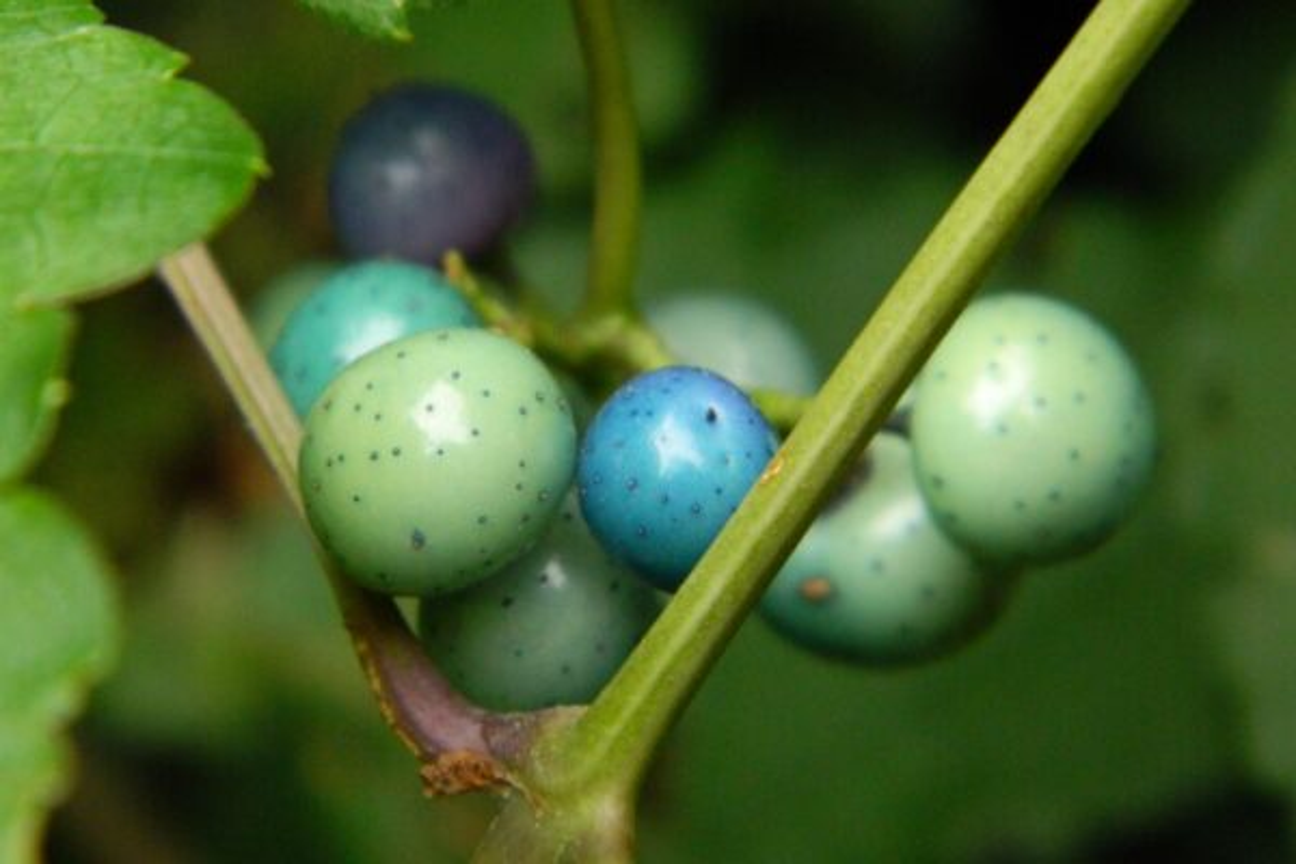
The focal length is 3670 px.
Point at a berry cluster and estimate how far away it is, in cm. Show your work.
Location: (659, 450)
Opposite edges: (277, 372), (1113, 521)
Span in the image = √((1113 − 277)² + (521 − 372)²) = 849 px
Physical span ≈ 2.6 cm
Depth = focal length × physical span / span in the image = 3670 × 2.6 / 849 = 11.2 cm
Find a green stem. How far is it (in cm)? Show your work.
Location: (366, 616)
Opposite edges: (176, 253), (482, 785)
Span in the image = √((482 − 176)² + (785 − 253)²) = 614 px
Physical span ≈ 1.8 cm
Depth = focal length × physical span / span in the image = 3670 × 1.8 / 614 = 10.8 cm
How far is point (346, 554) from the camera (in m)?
0.10
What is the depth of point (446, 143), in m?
0.12
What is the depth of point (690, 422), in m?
0.10
